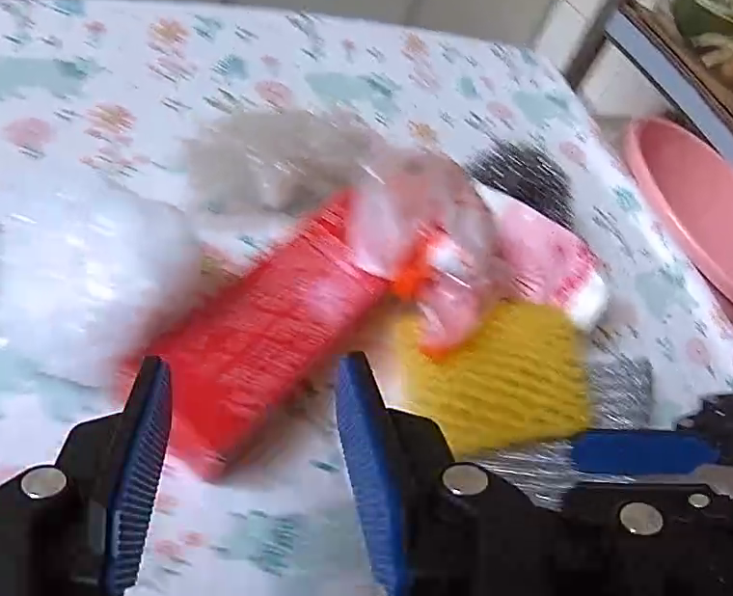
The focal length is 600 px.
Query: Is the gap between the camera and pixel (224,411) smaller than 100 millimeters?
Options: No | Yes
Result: No
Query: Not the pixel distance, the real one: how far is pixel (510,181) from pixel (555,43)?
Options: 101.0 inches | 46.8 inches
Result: 46.8 inches
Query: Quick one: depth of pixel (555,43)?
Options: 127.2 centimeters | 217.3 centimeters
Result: 127.2 centimeters
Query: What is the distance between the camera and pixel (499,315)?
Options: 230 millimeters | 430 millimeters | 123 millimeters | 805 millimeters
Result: 230 millimeters
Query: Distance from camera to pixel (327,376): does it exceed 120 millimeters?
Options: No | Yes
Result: Yes
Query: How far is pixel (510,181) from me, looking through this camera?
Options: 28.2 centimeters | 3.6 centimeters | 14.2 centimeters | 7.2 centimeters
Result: 28.2 centimeters
